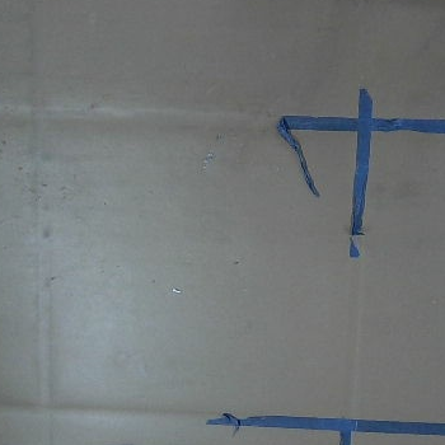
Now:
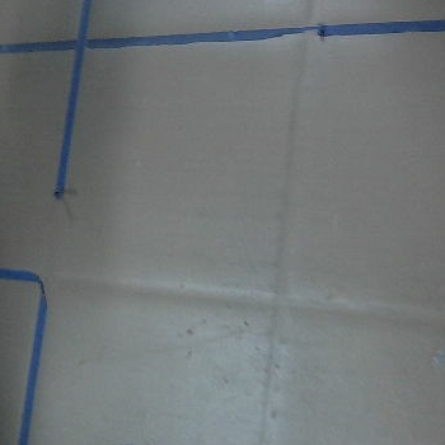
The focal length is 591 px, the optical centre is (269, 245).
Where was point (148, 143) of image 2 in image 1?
out of view
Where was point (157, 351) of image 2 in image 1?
out of view
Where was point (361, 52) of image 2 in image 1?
out of view
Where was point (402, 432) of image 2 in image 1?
[178, 236]
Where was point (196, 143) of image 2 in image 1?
out of view
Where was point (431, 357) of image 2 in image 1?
[201, 160]
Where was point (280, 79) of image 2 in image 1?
out of view
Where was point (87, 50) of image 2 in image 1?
out of view
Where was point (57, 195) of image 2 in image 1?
out of view
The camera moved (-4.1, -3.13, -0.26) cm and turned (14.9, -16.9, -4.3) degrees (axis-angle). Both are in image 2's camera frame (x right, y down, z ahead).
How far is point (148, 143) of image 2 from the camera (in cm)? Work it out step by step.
In image 1: out of view, so can't triangulate
Estimated depth ≈ 56.4 cm
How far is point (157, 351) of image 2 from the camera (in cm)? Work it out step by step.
In image 1: out of view, so can't triangulate
Estimated depth ≈ 53.1 cm
